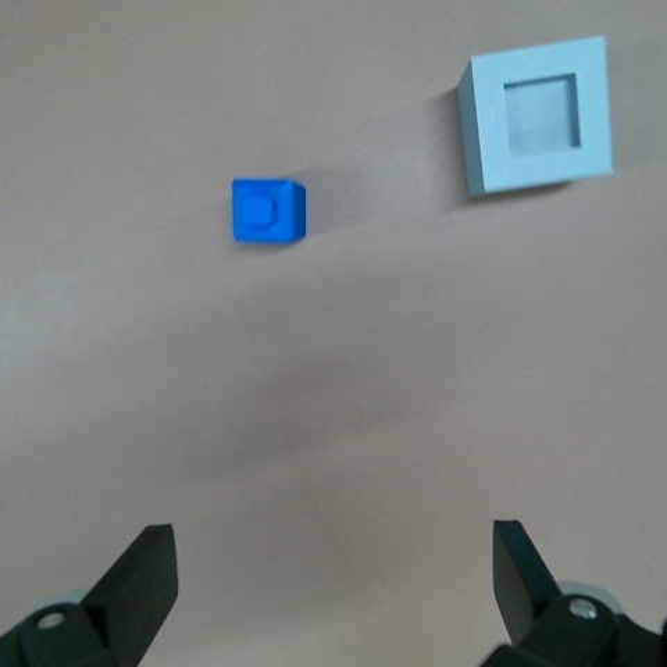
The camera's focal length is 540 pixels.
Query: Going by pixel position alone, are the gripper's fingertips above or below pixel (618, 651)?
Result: above
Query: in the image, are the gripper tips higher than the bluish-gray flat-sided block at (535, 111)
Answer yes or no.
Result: no
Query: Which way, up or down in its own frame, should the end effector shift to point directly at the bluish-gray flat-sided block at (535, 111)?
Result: up
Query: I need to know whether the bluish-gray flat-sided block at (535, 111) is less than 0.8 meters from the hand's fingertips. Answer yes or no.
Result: yes
